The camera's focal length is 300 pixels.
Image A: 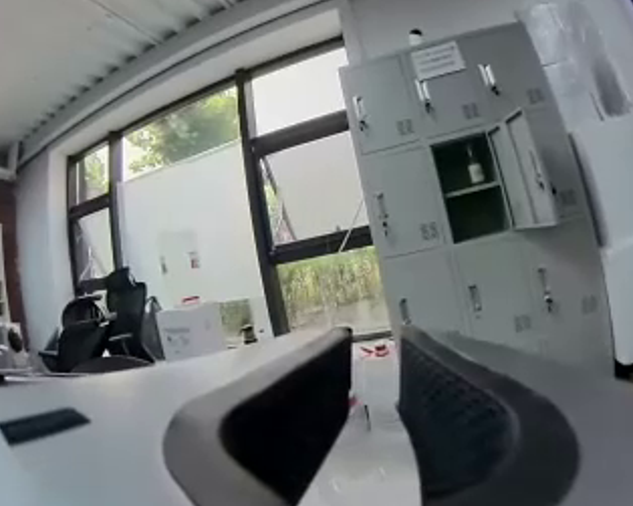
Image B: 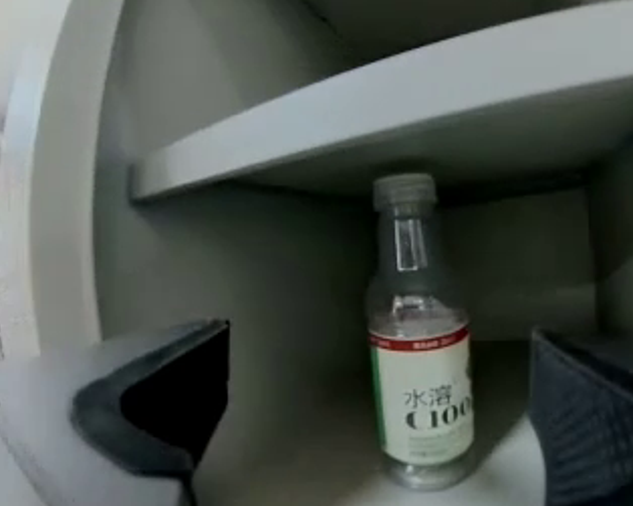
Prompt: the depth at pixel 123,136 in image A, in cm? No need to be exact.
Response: Roughly 293 centimetres.

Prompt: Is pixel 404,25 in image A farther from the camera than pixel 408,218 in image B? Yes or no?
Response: Yes.

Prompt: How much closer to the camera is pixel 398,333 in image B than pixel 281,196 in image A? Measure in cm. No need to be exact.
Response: 207 centimetres.

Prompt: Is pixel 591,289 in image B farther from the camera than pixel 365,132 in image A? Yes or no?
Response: No.

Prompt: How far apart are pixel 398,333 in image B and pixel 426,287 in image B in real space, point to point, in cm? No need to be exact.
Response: Roughly 3 centimetres.

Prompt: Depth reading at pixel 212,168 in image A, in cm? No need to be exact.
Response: Roughly 244 centimetres.

